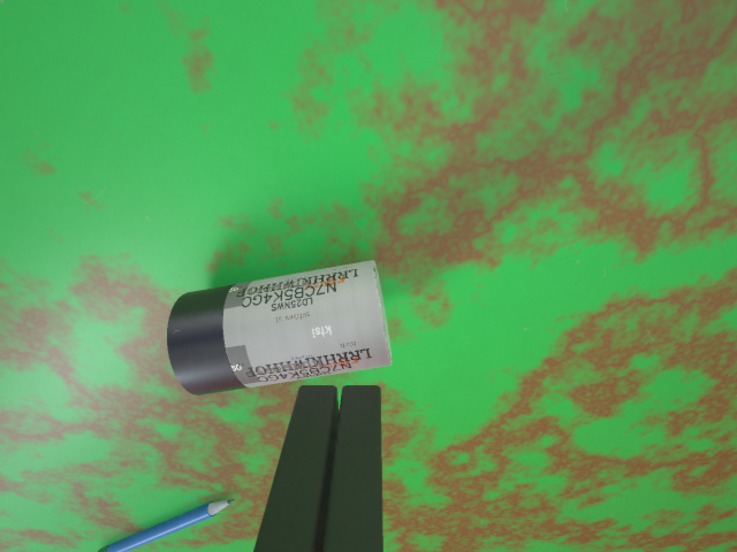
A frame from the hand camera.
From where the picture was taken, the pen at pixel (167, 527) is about 8.4 inches away.
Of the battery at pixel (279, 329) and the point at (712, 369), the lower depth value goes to the battery at pixel (279, 329).
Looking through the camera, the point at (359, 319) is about 4.1 inches away.
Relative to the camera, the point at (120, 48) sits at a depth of 3.6 inches.
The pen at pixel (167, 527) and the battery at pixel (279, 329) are 7.4 inches apart.
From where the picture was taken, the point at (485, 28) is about 3.7 inches away.
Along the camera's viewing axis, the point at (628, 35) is 3.7 inches out.
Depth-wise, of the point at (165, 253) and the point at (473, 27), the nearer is the point at (473, 27).
